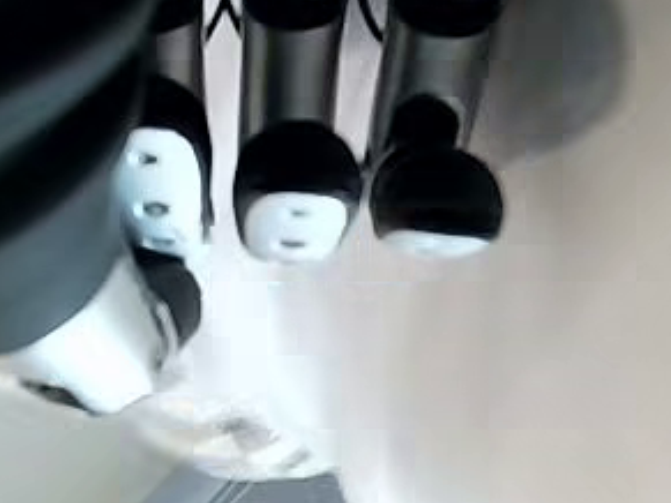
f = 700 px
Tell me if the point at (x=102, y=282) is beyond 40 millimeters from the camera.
Yes.
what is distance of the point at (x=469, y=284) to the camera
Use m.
Approx. 0.194 meters.
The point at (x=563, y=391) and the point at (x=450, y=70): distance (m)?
Approx. 0.103 meters.
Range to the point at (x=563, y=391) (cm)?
Approx. 18.4 centimeters.
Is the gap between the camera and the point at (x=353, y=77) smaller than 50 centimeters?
Yes.
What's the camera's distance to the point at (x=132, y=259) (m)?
Approx. 0.114 meters.
